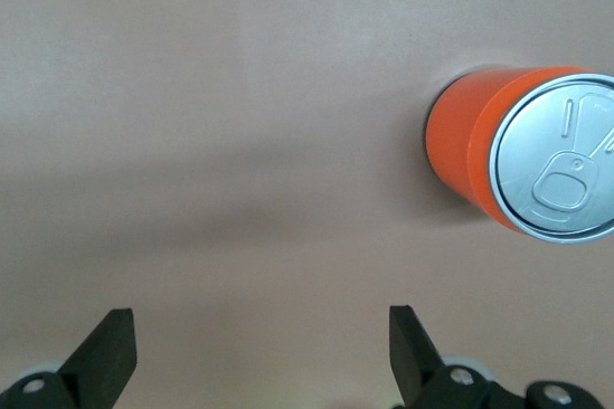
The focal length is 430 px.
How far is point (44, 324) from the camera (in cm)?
70.2
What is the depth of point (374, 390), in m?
0.700
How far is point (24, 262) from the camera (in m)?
0.680
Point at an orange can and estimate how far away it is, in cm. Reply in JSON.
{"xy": [540, 145], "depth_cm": 41.2}
